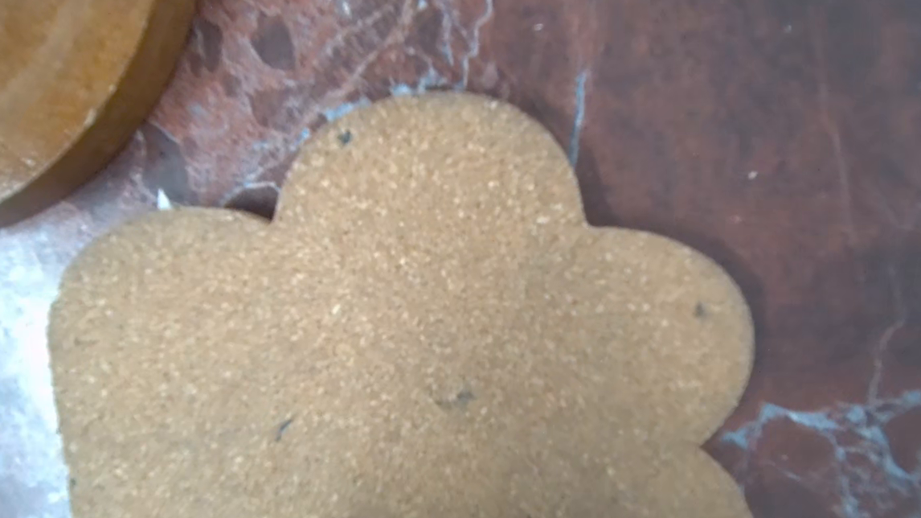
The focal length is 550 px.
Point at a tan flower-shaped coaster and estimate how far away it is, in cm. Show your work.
Position in the image: (406, 382)
Endpoints: (61, 431), (719, 426)
Span in the image = sqrt((719 - 61)**2 + (431 - 426)**2) = 658 px
Physical span ~ 11.7 cm
Depth = focal length * physical span / span in the image = 550 * 11.7 / 658 = 9.8 cm
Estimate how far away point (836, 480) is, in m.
0.104
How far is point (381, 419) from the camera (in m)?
0.096
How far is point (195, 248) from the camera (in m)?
0.094
